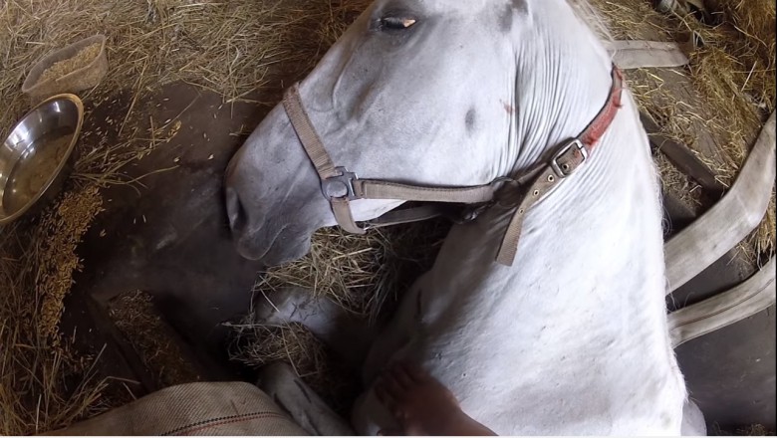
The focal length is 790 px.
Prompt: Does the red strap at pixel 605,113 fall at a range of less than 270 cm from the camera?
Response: yes

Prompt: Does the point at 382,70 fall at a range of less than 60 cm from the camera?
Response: no

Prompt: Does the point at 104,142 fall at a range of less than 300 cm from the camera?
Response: yes

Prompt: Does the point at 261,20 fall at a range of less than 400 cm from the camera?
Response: yes

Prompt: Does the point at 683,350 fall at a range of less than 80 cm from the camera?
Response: no

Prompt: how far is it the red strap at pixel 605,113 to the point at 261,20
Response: I get 30.5 in.

